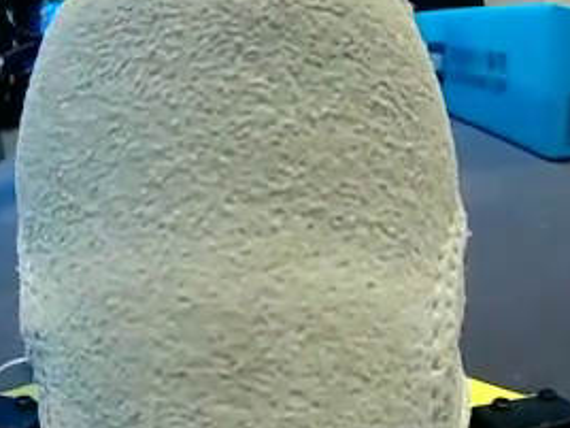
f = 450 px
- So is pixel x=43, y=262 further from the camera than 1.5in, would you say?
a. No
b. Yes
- b.
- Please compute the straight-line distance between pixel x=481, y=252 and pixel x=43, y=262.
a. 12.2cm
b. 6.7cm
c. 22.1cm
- c.
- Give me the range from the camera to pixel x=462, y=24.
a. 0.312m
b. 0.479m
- b.
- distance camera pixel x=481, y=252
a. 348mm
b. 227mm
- b.
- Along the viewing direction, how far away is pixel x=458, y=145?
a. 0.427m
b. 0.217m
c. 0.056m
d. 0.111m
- a.
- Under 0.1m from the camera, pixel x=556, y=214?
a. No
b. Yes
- a.
